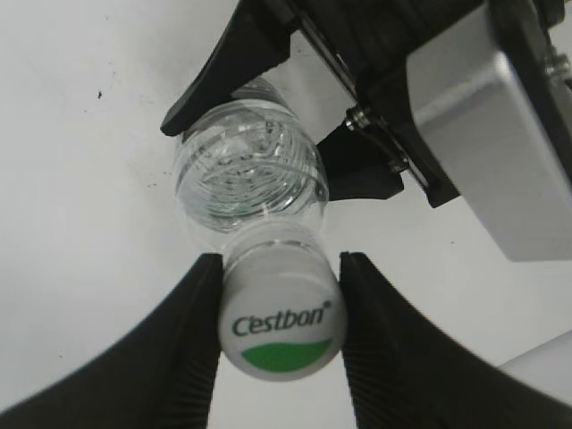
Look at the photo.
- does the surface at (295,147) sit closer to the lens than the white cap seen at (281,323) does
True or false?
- false
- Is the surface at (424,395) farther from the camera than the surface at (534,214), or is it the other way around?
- the surface at (534,214)
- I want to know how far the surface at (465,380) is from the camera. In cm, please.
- 6.6 centimetres
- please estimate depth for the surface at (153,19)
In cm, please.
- 23.0 centimetres
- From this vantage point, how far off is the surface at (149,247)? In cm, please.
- 28.5 centimetres
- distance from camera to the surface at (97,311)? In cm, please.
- 29.6 centimetres
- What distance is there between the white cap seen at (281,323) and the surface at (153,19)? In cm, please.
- 19.0 centimetres
